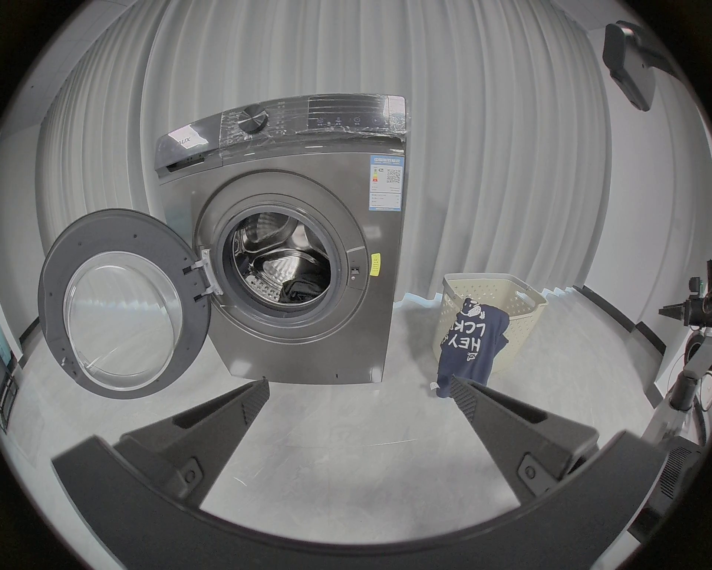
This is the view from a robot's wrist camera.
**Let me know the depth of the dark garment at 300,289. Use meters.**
0.609 m

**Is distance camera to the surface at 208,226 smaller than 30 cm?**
no

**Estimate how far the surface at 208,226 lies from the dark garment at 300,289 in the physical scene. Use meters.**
0.328 m

